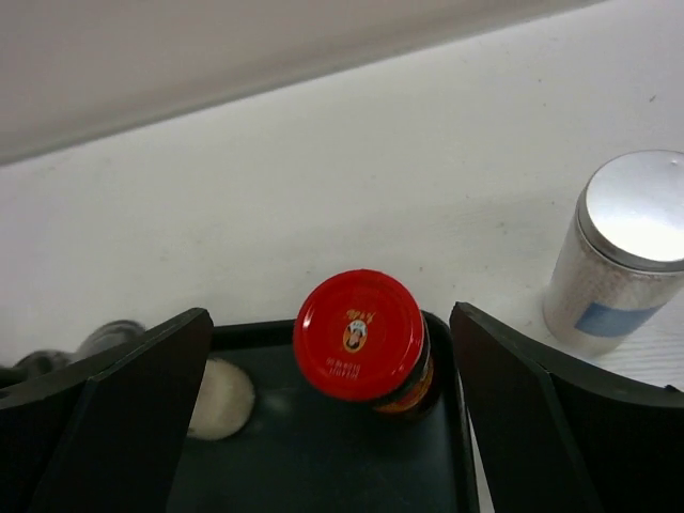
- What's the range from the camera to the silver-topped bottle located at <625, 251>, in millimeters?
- 174 mm
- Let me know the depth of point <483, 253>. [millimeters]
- 349 mm
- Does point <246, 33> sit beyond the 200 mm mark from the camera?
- yes
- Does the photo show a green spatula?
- no
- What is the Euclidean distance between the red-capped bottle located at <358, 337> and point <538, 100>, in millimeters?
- 324 mm
